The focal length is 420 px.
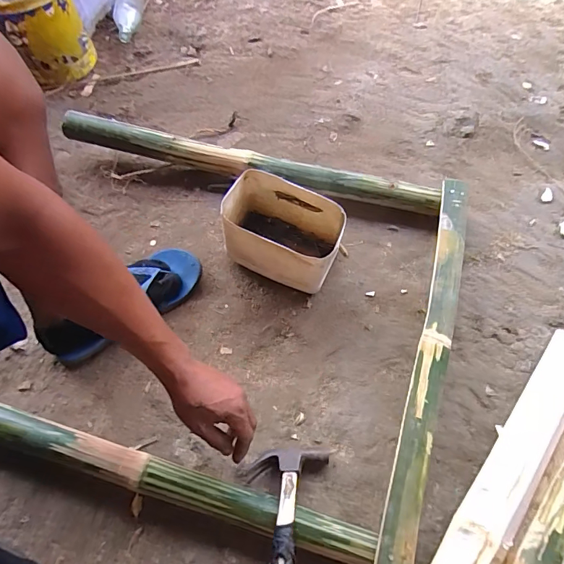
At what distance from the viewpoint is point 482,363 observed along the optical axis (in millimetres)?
632

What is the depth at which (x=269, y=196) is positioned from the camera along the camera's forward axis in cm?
69.3

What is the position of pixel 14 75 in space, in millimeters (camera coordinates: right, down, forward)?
(-225, -174, 351)

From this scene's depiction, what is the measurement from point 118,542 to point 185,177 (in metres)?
0.61

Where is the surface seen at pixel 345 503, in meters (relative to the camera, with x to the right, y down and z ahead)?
(0.086, 0.300, 0.566)

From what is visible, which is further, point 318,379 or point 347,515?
point 318,379

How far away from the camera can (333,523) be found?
1.707 feet

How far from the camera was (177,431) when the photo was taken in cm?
61.5

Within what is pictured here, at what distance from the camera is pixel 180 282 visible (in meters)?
0.71

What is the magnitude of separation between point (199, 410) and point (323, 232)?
370 mm

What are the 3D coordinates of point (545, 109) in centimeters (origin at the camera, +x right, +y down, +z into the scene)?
(55.7, -36.6, 88.3)

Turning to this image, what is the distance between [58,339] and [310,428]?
407mm

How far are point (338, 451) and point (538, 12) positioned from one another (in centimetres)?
117.9

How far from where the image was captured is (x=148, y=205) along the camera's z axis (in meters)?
0.80

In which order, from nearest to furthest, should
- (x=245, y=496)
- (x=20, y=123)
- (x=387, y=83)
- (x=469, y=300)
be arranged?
(x=20, y=123)
(x=245, y=496)
(x=469, y=300)
(x=387, y=83)

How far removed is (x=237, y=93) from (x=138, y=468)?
772 mm

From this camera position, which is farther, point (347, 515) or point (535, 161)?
point (535, 161)

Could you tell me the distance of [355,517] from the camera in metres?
0.56

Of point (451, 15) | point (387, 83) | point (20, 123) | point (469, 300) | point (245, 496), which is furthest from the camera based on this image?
point (451, 15)

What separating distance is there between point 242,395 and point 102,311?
0.632ft

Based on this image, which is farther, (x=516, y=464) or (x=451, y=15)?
(x=451, y=15)

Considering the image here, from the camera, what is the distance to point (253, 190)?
705mm

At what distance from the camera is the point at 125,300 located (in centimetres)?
40.7
